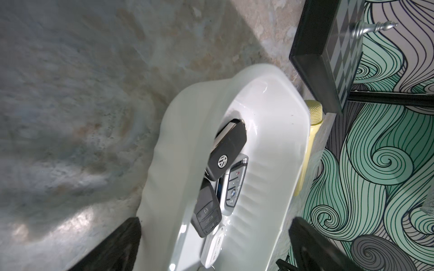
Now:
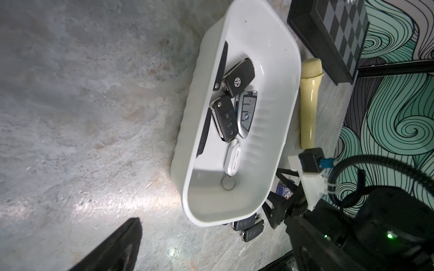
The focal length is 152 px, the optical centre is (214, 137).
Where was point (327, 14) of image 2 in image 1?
[334, 53]
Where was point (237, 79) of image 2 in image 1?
[223, 158]
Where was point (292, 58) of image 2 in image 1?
[299, 124]
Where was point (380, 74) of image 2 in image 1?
[362, 100]
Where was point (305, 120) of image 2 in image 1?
hidden
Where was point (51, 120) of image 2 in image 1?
out of view
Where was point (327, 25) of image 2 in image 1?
[332, 65]
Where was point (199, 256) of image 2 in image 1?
out of view
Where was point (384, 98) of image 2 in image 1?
[364, 125]
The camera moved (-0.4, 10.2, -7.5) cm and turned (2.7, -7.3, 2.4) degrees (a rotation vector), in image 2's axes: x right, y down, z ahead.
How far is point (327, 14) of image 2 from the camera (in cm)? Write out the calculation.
Same point in image 1: (334, 53)
Lens distortion: small, but non-square pixels can throw off triangulation
Estimated depth ~ 30.1 cm
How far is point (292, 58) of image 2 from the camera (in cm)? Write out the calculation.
Same point in image 1: (299, 124)
Lens distortion: small, but non-square pixels can throw off triangulation
Estimated depth ~ 22.9 cm
